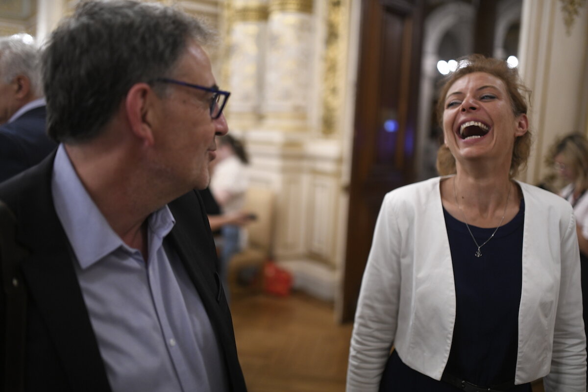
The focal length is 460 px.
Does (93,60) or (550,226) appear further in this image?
(550,226)

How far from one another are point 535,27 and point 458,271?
1.83m

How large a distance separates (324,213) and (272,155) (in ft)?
2.73

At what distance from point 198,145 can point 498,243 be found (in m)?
0.90

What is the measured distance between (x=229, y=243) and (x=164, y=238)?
2771 millimetres

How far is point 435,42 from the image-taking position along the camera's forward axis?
771cm

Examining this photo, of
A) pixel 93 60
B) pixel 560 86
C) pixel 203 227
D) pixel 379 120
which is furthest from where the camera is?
pixel 379 120

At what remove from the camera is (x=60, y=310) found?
0.75m

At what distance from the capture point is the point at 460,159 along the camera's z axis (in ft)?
4.52

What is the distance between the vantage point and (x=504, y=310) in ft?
4.14

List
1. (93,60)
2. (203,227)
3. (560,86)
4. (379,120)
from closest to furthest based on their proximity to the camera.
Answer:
(93,60)
(203,227)
(560,86)
(379,120)

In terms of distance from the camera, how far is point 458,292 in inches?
50.4

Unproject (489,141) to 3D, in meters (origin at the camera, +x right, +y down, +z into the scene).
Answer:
(0.56, -0.16, 1.33)

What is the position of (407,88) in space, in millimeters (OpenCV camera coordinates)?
(963, -909, 3918)

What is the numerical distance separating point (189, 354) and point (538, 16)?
8.30 ft

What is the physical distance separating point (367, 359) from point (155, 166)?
90 cm

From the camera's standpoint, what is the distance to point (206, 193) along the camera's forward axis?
270 cm

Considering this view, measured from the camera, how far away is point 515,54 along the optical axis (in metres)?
7.33

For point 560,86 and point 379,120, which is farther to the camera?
point 379,120

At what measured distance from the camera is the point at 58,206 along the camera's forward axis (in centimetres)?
84

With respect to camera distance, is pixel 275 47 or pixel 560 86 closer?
pixel 560 86

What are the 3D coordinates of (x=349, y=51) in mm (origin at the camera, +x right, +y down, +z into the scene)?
(511, -1343, 4301)

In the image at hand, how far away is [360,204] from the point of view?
364 centimetres
